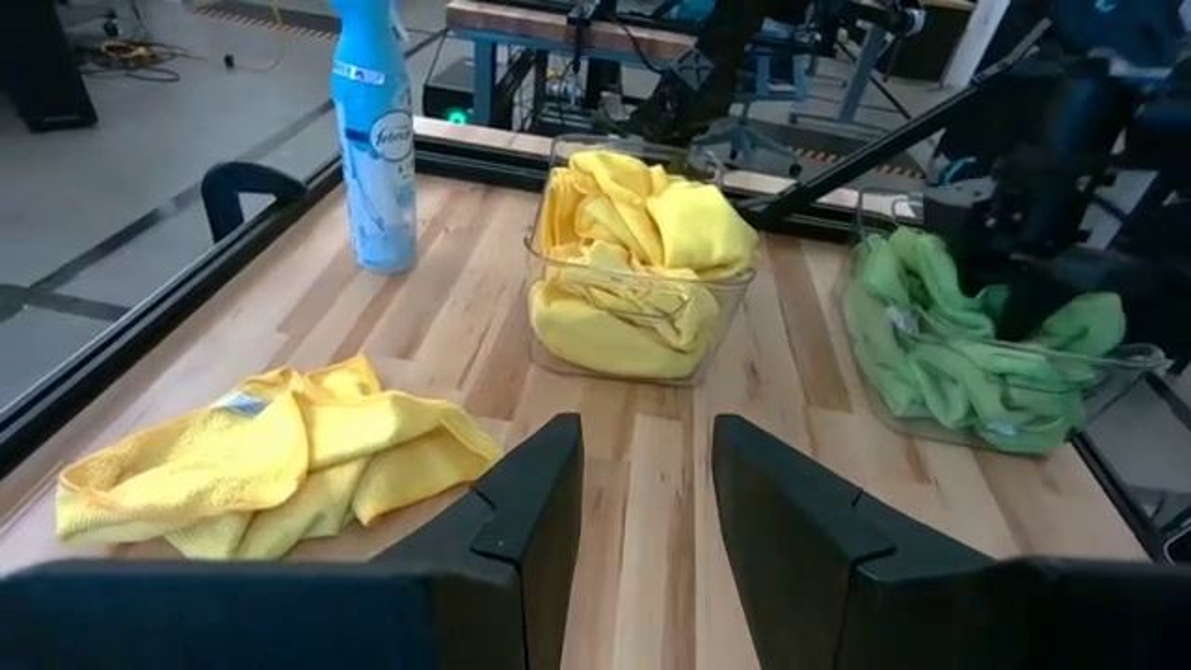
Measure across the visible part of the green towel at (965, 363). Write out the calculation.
Actual size: about 11.1 cm
Edge pixels: (946, 424), (991, 286)
Size in pixels = sqrt((991 - 946)^2 + (424 - 286)^2) = 145 px
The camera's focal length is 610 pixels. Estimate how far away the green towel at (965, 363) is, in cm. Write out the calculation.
Distance from the camera = focal length * actual size / size in pixels = 610 * 11.1 / 145 = 46.7 cm
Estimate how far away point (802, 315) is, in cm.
59.6
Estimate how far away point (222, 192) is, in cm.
59.8
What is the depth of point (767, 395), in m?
0.494
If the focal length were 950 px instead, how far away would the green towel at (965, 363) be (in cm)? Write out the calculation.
Distance from the camera = focal length * actual size / size in pixels = 950 * 11.1 / 145 = 72.7 cm
